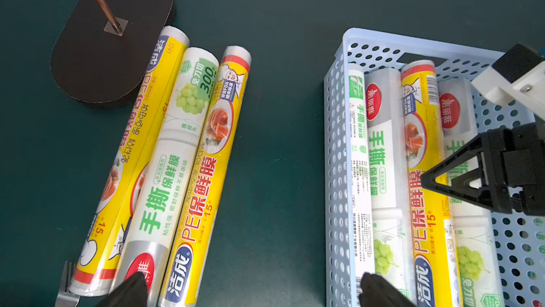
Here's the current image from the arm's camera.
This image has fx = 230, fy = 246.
Prompt: How far is the basket @ (335, 181) from where the fingertips are? Use cm.
Response: 21.0 cm

Prompt: Operator question: how far should I jog the arm left/right and up/down to center on the fork @ (61, 299)? Use cm.
Response: Left by 21.7 cm and down by 15.4 cm

Prompt: How far is it, along the gripper's heading, from the fingertips to the fork @ (61, 299)? Use cm.
Response: 9.5 cm

